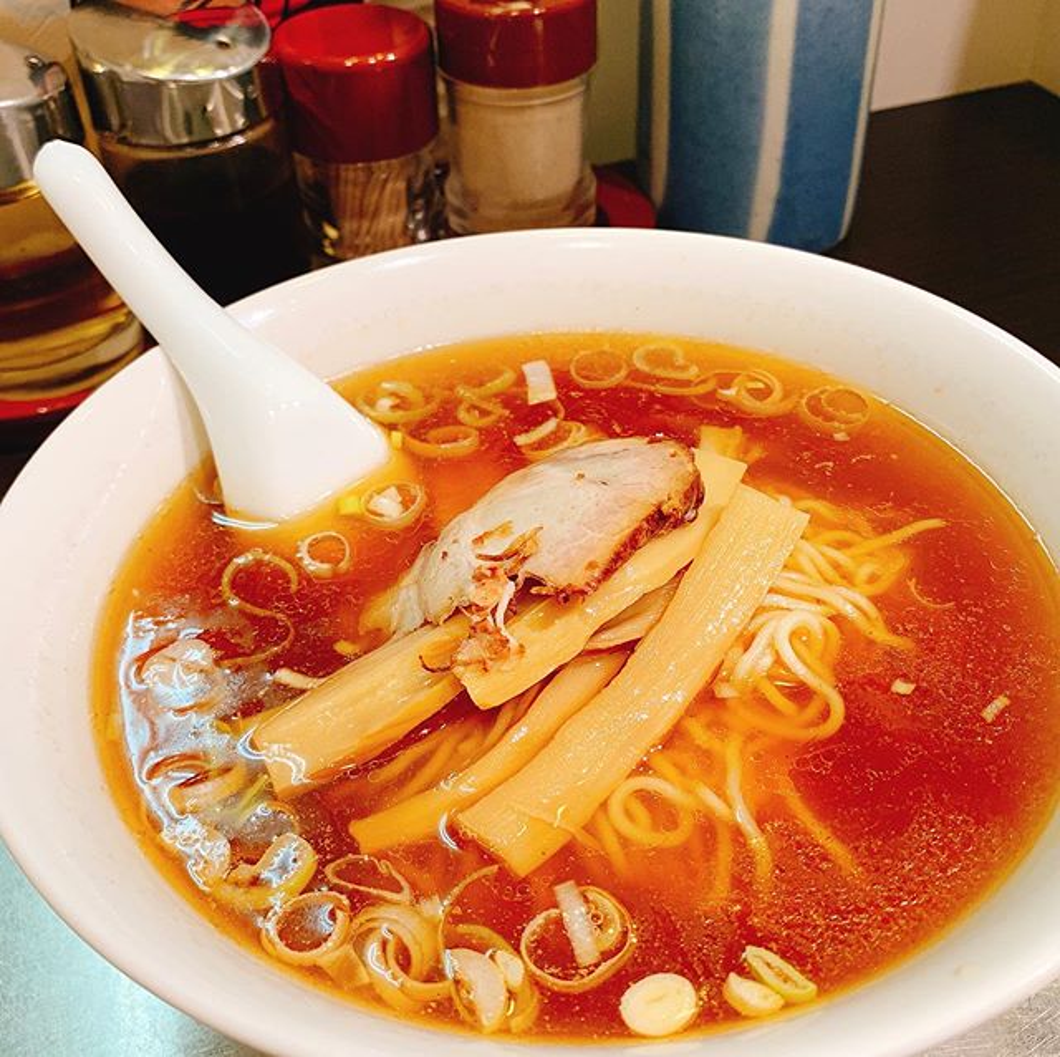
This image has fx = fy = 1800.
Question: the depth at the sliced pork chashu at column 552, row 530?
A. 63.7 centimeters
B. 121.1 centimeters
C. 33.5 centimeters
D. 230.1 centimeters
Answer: C.

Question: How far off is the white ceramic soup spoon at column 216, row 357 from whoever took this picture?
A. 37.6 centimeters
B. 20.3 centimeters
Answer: A.

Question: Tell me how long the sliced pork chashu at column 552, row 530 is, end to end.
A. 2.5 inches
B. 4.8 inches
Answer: A.

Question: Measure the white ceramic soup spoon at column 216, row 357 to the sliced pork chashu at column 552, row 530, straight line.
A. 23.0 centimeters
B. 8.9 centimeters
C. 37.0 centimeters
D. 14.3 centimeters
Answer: B.

